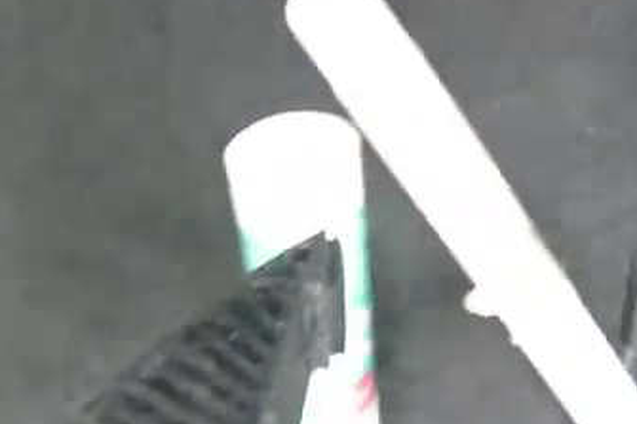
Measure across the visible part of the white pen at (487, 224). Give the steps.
Physical size ~ 1.6 cm
Endpoints: (449, 249), (520, 204)
Apparent size = sqrt((520 - 449)**2 + (249 - 204)**2) = 84 px
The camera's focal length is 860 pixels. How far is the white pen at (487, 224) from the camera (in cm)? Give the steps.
Distance = focal length * physical size / apparent size = 860 * 1.6 / 84 = 16.4 cm
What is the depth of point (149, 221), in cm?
16.4
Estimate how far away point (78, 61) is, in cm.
14.8
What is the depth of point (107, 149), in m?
0.16
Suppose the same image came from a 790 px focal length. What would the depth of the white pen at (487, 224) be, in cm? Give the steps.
Distance = focal length * physical size / apparent size = 790 * 1.6 / 84 = 15.0 cm
